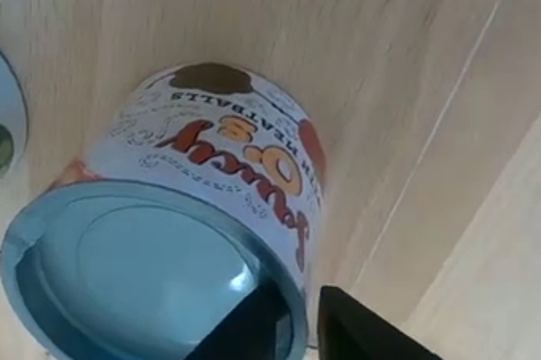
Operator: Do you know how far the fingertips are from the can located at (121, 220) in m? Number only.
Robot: 0.042
